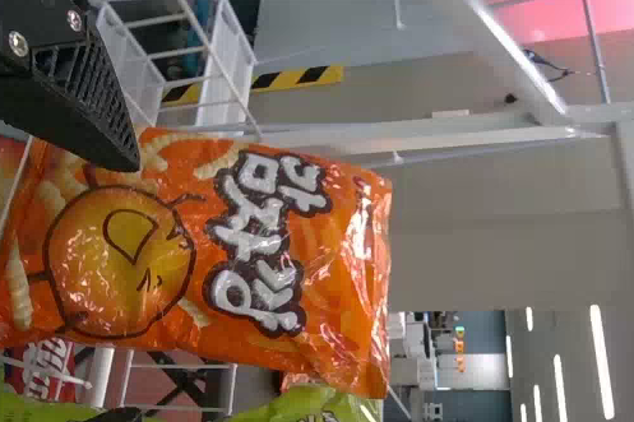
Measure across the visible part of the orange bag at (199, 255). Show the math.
Real size ≈ 21.1 cm
Opposite edges: (4, 234), (388, 276)
Size in the image = √((388 − 4)² + (276 − 234)²) = 386 px
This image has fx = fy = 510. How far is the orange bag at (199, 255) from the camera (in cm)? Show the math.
Depth = focal length × real size / size in the image = 510 × 21.1 / 386 = 27.9 cm
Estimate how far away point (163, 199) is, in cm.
26.8
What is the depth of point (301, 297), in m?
0.277
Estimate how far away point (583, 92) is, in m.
1.411
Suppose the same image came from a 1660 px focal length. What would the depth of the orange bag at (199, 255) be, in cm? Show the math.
Depth = focal length × real size / size in the image = 1660 × 21.1 / 386 = 90.7 cm
